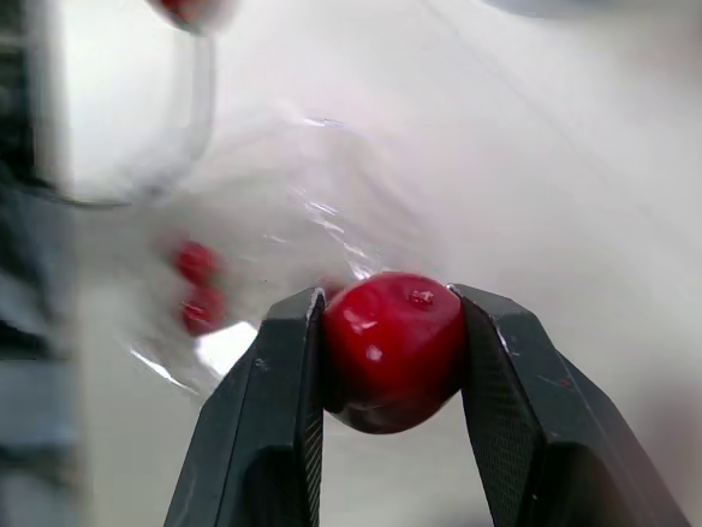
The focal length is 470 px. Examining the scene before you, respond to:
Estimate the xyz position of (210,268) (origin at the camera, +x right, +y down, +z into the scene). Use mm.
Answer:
(-93, 4, 312)

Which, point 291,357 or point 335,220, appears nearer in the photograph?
point 291,357

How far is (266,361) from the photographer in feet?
0.229

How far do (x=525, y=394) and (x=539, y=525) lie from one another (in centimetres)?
1.8

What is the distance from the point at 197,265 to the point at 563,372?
11.08 inches

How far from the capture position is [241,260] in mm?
315

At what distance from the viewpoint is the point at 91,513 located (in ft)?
0.791

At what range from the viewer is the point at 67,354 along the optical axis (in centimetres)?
29.1

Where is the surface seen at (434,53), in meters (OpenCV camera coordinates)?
(0.075, -0.188, 0.424)

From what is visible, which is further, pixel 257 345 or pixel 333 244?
pixel 333 244

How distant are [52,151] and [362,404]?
0.417m

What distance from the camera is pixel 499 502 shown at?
70 mm

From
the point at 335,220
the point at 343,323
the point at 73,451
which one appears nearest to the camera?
the point at 343,323

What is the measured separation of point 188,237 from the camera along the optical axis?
1.069 ft

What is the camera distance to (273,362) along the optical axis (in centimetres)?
7.0

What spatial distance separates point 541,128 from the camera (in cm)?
36.5

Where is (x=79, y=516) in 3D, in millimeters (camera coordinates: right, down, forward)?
(-141, 131, 241)

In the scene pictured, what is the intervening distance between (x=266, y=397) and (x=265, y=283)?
24.5 cm

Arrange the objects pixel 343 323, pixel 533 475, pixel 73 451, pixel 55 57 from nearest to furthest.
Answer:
pixel 533 475, pixel 343 323, pixel 73 451, pixel 55 57

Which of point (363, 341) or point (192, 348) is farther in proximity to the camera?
point (192, 348)

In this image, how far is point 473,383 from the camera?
83mm

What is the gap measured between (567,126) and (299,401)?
14.57 inches

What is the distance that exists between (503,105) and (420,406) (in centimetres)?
35.5
